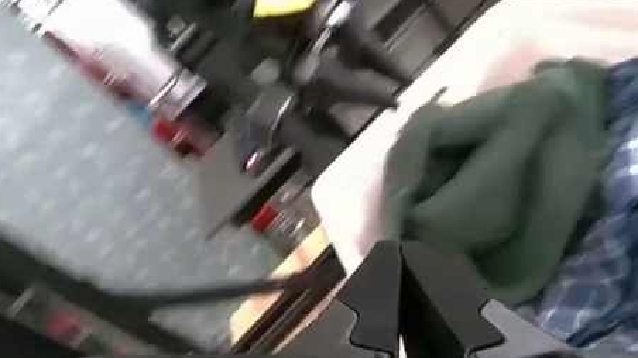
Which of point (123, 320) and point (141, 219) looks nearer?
point (123, 320)

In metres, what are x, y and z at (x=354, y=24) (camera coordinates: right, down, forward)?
(0.030, -0.126, 0.374)

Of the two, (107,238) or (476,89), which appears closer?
(476,89)

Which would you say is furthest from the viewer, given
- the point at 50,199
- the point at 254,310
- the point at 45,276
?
the point at 50,199

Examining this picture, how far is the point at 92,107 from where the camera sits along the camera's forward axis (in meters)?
2.106

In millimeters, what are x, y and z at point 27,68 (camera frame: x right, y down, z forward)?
(-1208, -462, 2024)

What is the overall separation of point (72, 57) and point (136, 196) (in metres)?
0.671

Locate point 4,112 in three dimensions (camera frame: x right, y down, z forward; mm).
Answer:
(-1301, -279, 2030)

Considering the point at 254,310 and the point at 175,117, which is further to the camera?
the point at 175,117

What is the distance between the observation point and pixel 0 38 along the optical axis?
1.985 metres

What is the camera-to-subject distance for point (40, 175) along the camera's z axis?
2.102m

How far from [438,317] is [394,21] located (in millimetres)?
1064

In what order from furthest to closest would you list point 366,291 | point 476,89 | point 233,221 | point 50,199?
point 50,199
point 233,221
point 476,89
point 366,291

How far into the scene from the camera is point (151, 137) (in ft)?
7.180

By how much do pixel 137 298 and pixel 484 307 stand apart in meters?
0.687

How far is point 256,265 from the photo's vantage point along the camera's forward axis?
240.9cm

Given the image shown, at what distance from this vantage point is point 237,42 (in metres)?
0.361

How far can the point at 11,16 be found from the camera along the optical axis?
6.504 ft

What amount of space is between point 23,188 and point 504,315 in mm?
2405

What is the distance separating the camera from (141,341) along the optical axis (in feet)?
2.254

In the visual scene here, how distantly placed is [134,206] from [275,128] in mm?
2053

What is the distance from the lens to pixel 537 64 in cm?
48.5

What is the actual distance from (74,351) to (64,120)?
1208mm
